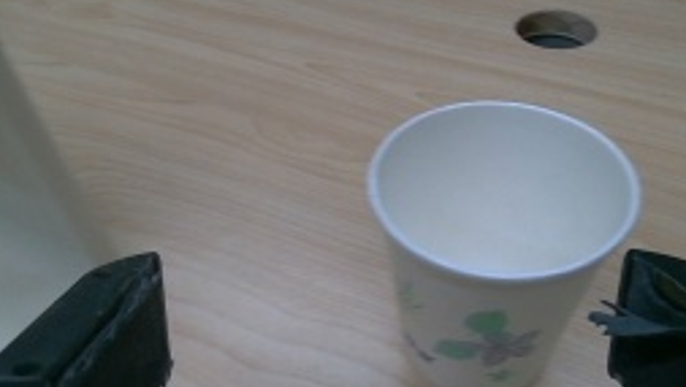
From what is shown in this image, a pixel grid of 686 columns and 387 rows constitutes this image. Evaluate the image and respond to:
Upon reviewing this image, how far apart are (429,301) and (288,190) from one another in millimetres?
141

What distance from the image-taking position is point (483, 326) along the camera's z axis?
6.34 inches

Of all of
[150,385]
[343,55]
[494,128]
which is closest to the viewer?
[150,385]

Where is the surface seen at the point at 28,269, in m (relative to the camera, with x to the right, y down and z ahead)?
(-0.132, 0.032, 0.244)

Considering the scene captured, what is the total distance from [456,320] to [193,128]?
0.717 ft

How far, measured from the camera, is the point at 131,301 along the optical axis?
8.2cm

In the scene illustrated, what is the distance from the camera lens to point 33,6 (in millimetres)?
469

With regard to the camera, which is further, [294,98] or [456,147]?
[294,98]

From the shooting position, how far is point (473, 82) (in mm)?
345

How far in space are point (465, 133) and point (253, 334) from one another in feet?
0.369

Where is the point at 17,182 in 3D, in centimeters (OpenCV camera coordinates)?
(-11.9, -0.4, 21.5)

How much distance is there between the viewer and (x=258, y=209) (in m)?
0.281

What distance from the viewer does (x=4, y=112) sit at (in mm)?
187

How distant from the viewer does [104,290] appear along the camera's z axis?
3.22 inches

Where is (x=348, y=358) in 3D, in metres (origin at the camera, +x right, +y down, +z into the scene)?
(0.002, 0.062, 0.218)

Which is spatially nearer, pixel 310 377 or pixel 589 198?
pixel 589 198

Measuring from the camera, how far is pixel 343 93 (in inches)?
13.69

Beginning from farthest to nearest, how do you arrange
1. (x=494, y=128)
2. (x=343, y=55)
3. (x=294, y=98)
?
(x=343, y=55)
(x=294, y=98)
(x=494, y=128)

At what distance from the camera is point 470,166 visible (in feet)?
0.636

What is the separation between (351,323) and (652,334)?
0.508 ft

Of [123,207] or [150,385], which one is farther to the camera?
[123,207]

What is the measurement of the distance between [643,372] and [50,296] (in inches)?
8.71

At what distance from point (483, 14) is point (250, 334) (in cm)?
27.8
